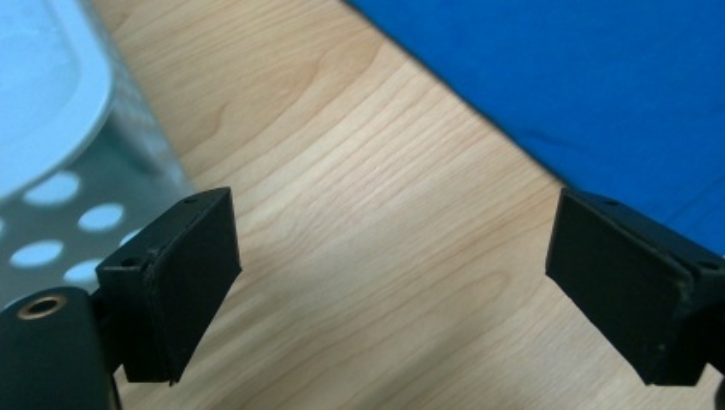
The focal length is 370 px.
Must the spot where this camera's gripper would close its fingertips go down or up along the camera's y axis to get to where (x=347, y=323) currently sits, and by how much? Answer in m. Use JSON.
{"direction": "down", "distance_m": 0.033}

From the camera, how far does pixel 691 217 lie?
0.14m

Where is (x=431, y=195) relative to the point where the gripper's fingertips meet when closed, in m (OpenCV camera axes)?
(0.018, -0.011, 0.033)

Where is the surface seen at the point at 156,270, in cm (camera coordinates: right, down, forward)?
(-3.6, 1.1, 6.4)

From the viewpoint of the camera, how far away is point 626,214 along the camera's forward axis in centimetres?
7.8

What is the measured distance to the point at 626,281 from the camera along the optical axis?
71 mm

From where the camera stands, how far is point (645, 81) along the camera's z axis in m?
0.17

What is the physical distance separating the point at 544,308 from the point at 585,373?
0.02m

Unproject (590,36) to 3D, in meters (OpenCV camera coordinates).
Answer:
(0.112, -0.083, 0.181)

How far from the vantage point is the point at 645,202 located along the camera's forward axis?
0.14 metres

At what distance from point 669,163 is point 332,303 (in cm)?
14.4

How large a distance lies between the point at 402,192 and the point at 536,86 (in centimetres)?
8.3

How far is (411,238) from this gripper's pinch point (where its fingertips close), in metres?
0.03

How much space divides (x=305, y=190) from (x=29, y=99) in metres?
0.15

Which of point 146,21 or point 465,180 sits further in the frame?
point 146,21

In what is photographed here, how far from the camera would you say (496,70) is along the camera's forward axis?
17.3 centimetres

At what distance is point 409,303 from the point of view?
0.13 metres

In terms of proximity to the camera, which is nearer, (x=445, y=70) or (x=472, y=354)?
(x=472, y=354)

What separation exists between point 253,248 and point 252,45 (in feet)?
0.36

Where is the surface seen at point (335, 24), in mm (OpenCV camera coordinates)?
(-14, -94, 193)

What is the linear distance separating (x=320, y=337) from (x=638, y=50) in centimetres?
19.5

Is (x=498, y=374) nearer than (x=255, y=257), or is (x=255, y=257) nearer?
(x=498, y=374)

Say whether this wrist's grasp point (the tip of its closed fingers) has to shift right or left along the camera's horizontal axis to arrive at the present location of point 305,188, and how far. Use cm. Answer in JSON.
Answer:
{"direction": "left", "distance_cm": 3.3}

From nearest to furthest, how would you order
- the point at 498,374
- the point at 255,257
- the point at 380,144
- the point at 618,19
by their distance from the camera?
the point at 498,374 < the point at 255,257 < the point at 380,144 < the point at 618,19

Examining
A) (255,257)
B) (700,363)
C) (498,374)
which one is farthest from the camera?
(255,257)

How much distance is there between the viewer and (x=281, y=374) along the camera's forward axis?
119 mm

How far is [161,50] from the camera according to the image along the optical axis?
0.19m
